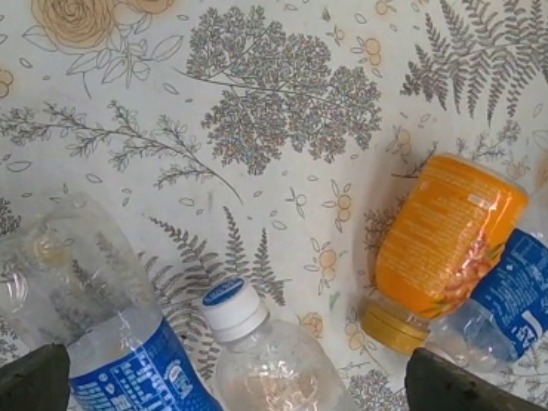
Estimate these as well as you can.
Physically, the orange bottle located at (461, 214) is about 0.117 m in length.
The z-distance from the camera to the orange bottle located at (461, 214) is 0.321 m.
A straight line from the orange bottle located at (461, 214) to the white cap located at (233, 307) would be 0.140 m long.
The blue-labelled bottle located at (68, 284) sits 0.294 m from the camera.
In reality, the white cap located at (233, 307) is 0.028 m wide.
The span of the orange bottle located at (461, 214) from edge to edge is 0.057 m.
